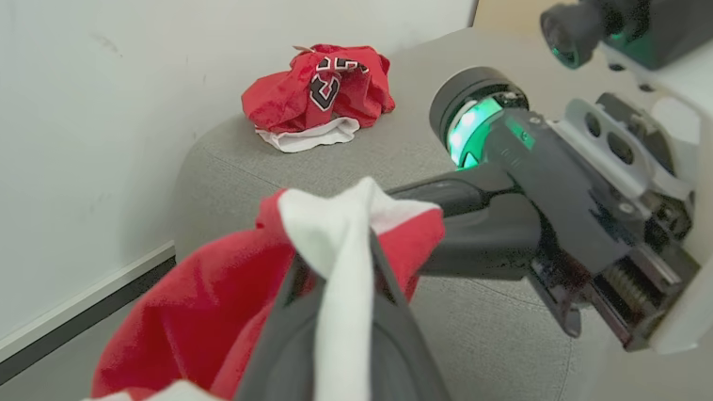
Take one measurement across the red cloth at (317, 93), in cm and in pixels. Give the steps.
True size ≈ 9.8 cm
Edge pixels: (314, 45), (319, 124)
Size in pixels = √((319 − 314)² + (124 − 45)²) = 79 px
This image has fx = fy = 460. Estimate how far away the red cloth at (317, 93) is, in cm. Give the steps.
Distance from the camera = focal length × true size ÷ size in pixels = 460 × 9.8 ÷ 79 = 57.1 cm
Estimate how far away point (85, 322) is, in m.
0.739
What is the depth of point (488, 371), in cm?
44.4
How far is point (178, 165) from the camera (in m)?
0.790
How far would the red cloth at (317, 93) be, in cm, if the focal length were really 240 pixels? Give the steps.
Distance from the camera = focal length × true size ÷ size in pixels = 240 × 9.8 ÷ 79 = 29.8 cm
